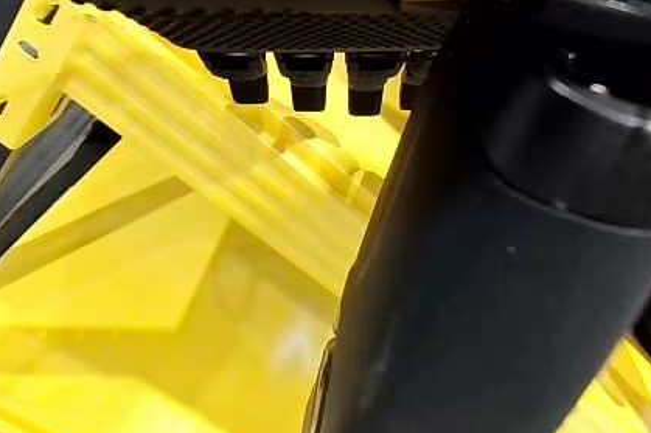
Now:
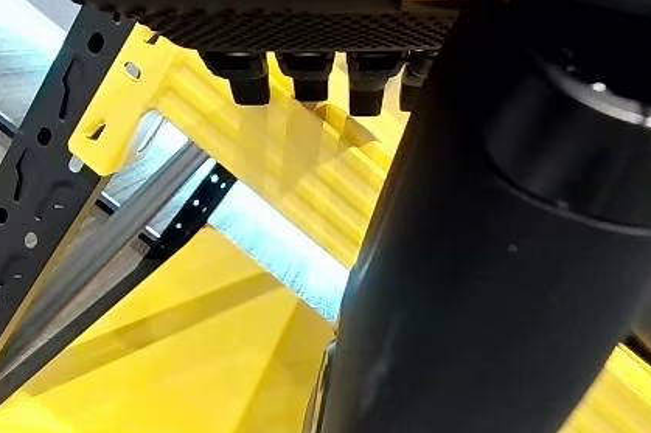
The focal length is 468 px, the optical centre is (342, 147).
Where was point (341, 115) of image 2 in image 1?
[267, 119]
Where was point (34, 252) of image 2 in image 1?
out of view
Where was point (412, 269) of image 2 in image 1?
on the gripper
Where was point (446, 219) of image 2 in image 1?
on the gripper
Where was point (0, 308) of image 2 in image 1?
out of view
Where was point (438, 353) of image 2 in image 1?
on the gripper
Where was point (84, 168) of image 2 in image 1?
out of view
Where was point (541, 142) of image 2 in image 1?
on the gripper
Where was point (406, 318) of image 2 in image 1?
on the gripper
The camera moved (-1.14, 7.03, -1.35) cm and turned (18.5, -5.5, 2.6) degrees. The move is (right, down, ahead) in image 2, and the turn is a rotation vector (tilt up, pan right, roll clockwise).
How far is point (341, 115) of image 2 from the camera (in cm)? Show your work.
Same point in image 1: (267, 119)
Lens distortion: small
Corrected for the turn = (267, 119) rotated by (-18.5, 5.5, -2.6) degrees = (313, 275)
Parallax in y = 275 - 115 = 160 px
Pixels from centre = 275 - 147 = 128 px
Depth = (focal length · move down - pixels from centre · move ahead) / parallax = (468 · 7.03 - 128 · (-1.35)) / 160 = (3290.04 - (-172.8)) / 160 = 3462.84 / 160 = 21.6 cm
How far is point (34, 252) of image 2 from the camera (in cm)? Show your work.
Same point in image 1: out of view, so can't triangulate
Depth ≈ 27.8 cm
